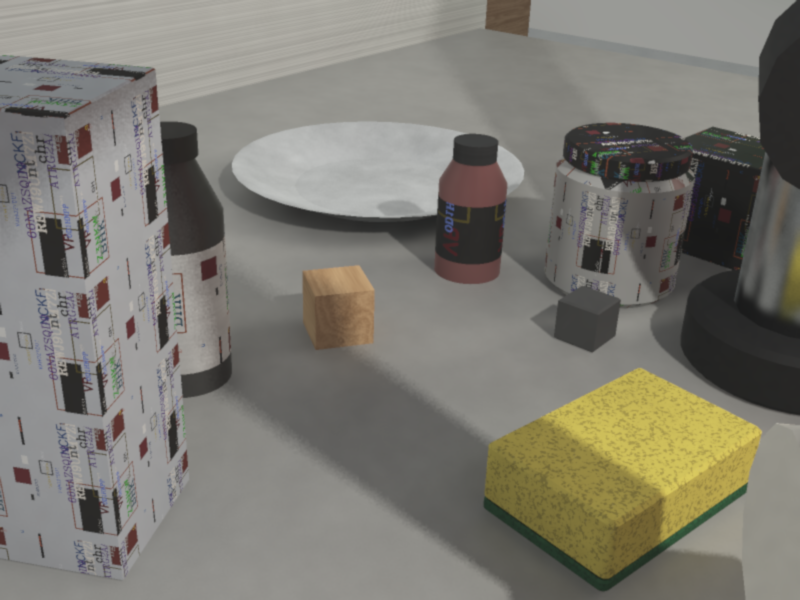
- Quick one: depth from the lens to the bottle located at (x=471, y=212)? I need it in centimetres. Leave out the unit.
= 64.1
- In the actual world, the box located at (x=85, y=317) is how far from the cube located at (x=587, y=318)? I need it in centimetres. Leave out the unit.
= 32.4
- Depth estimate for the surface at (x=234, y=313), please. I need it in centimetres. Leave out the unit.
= 61.6
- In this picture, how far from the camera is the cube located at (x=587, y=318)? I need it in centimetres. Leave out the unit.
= 57.8
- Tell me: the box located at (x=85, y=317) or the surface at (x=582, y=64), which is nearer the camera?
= box located at (x=85, y=317)
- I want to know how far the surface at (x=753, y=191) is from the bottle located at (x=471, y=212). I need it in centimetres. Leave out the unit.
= 20.2
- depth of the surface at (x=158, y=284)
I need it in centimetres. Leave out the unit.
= 39.9
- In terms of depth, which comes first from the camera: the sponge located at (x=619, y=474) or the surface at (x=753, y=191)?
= sponge located at (x=619, y=474)
